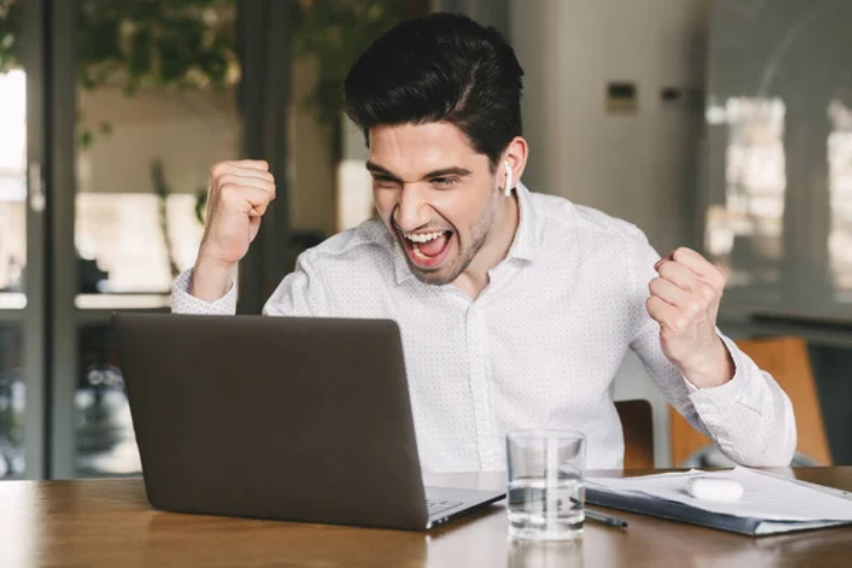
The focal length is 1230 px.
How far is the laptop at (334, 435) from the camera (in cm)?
120.2
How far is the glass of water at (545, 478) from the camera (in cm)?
117.3
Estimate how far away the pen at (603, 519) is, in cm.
123.8
